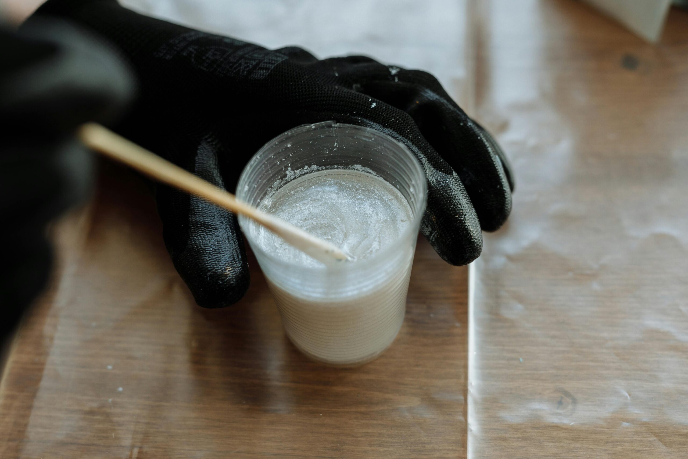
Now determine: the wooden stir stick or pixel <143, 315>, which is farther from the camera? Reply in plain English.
Looks like pixel <143, 315>.

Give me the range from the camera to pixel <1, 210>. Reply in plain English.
Maybe 20.1 cm.

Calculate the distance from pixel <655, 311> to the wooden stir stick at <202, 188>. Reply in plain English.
Somewhere around 22.4 cm.

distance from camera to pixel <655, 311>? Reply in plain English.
I'd estimate 33.9 cm.

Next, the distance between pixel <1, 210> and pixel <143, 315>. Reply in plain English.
Roughly 15.6 cm.

